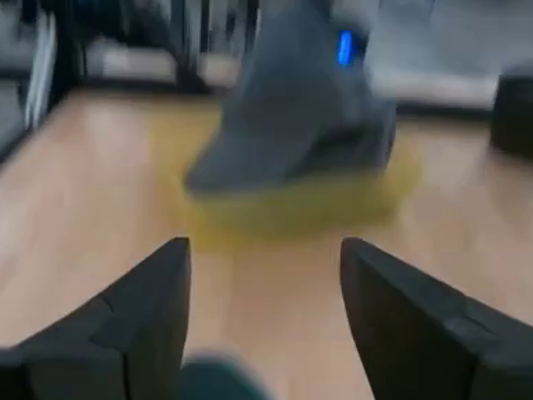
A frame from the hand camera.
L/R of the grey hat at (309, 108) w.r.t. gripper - Right
